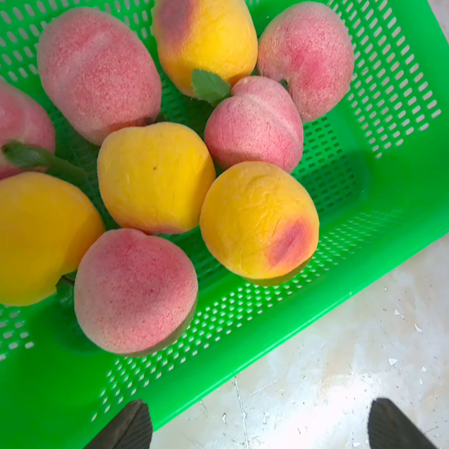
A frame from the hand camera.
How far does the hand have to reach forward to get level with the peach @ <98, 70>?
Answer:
13.6 centimeters
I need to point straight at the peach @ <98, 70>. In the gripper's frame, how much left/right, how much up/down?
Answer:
left by 9.0 centimeters / up by 9.6 centimeters
